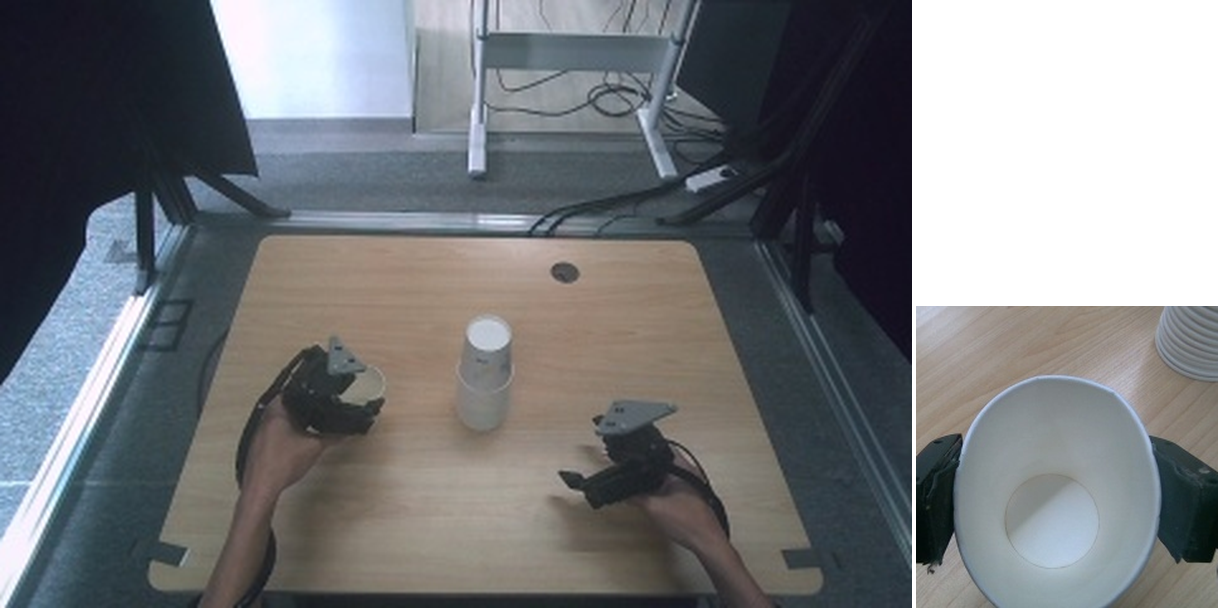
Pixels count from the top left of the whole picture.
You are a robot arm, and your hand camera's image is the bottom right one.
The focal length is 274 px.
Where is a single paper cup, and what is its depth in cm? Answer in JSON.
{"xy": [1056, 500], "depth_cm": 14.3}
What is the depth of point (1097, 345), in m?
0.21
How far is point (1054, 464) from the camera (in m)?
0.14
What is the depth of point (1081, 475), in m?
0.14
